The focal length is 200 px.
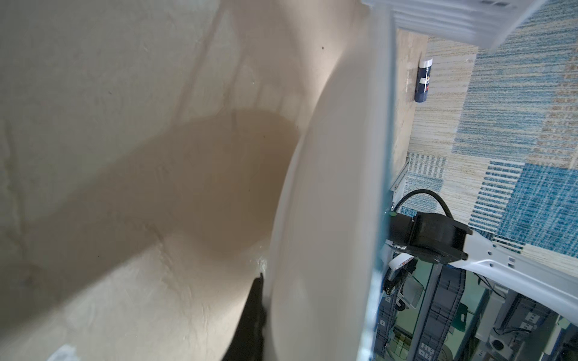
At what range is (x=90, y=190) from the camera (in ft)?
0.259

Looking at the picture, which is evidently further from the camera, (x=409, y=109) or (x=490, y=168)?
(x=490, y=168)

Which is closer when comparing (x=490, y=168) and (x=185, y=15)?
(x=185, y=15)

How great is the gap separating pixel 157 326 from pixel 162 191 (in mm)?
75

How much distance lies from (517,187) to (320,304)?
0.782 metres

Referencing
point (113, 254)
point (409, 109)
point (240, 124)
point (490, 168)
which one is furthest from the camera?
point (490, 168)

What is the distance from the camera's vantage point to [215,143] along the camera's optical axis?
11.4 cm

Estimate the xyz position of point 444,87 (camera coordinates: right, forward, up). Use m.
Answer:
(0.465, 0.562, 0.227)

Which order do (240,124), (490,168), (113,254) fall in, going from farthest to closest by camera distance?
1. (490,168)
2. (240,124)
3. (113,254)

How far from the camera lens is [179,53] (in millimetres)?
92

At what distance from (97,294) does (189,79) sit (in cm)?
10.1

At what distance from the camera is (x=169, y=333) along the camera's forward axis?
0.396 ft

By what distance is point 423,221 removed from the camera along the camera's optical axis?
39.2 centimetres

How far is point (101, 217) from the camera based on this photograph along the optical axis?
0.084 metres

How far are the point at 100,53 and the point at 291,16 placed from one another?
0.114 metres

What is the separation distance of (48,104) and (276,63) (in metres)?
0.113

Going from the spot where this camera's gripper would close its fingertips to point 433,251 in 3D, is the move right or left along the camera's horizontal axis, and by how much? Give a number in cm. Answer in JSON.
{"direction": "right", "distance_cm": 28.6}

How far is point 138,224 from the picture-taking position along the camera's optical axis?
0.095 metres

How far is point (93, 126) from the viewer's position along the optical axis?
76mm

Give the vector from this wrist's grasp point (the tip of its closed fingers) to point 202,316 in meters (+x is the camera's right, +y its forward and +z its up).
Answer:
(-0.049, 0.040, -0.037)

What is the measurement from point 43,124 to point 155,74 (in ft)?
0.133

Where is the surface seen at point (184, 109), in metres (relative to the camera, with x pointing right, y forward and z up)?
(-0.045, 0.098, 0.030)

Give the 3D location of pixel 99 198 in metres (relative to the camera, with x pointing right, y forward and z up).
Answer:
(-0.072, 0.082, -0.009)

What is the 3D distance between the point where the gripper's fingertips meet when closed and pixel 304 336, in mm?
42

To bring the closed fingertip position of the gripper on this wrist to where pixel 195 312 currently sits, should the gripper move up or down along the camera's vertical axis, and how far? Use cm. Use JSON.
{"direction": "down", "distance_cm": 3.2}

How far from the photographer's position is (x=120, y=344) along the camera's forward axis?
0.102 m

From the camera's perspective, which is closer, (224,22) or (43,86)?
(43,86)
